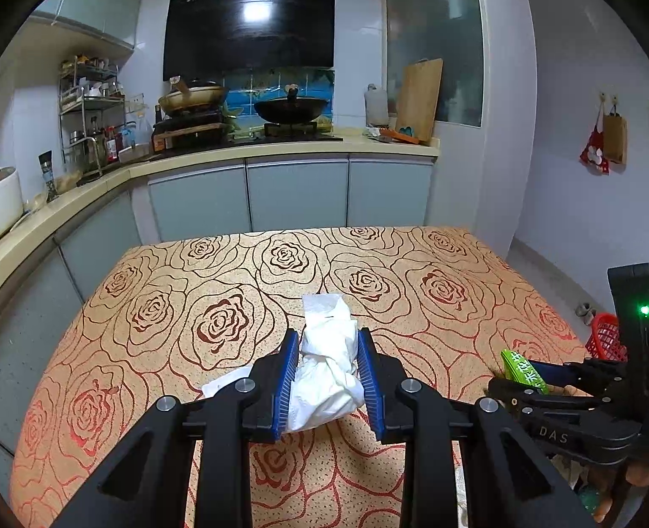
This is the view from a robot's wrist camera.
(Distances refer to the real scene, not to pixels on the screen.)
point-to-point distance the point at (160, 161)–the point at (267, 341) = 31.6 inches
the rose-patterned counter at (224, 288) depth (from camera) = 11.5 inches
the point at (267, 341) depth value = 8.9 inches
the point at (127, 327) vs the crumpled white tissue at (327, 373) farther = The point at (127, 327)
camera depth of the point at (160, 161) = 27.5 inches
depth at the point at (455, 209) = 35.3 inches
